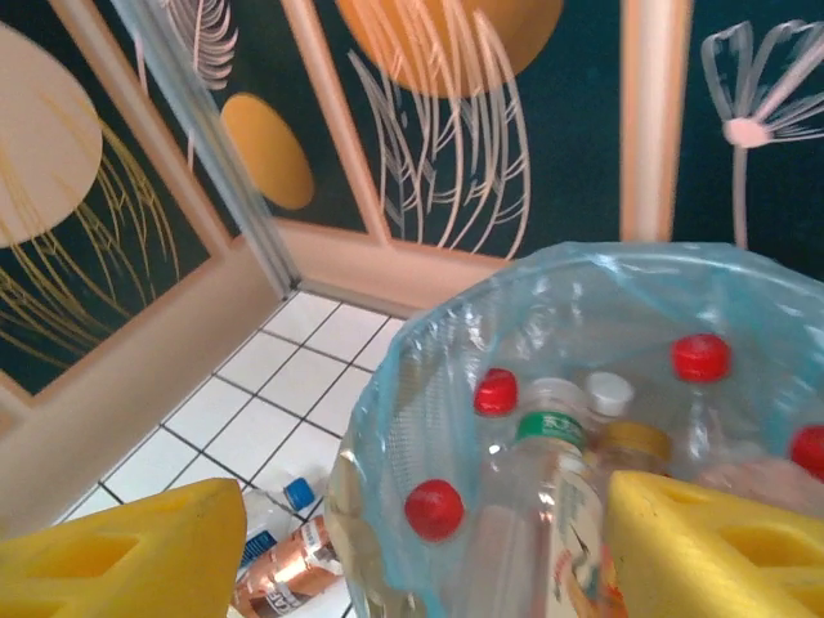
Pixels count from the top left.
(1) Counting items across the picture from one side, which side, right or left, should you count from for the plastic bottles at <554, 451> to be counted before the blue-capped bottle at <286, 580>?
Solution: Right.
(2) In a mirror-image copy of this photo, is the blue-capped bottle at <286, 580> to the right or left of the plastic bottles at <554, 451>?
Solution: Right.
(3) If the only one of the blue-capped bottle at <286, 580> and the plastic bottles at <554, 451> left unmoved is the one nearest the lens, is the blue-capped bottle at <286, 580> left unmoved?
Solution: No.
